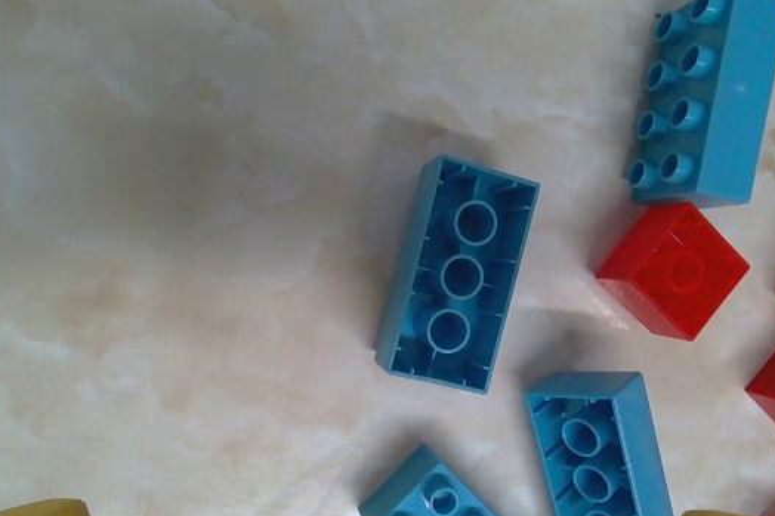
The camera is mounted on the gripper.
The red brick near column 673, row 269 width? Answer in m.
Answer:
About 0.036 m.
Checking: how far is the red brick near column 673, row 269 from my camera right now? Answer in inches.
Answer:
About 7.1 in.
